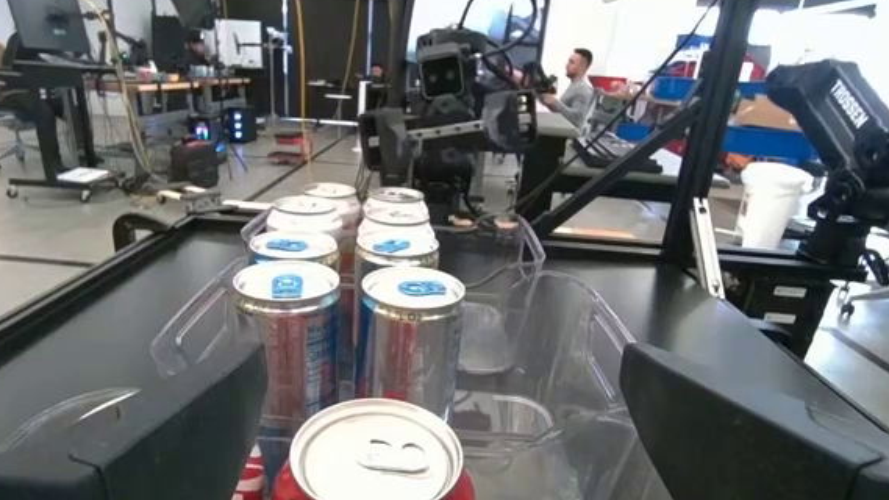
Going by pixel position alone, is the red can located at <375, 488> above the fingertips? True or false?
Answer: False
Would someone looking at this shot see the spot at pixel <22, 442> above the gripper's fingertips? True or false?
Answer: False
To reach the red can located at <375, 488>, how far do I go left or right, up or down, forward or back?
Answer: 20mm left, 51mm down, 18mm forward
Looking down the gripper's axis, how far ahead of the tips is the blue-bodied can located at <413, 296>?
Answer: 128mm
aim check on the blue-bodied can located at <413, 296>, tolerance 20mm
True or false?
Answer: False
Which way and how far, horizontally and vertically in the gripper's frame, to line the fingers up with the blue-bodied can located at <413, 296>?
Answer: 9mm left, 36mm down
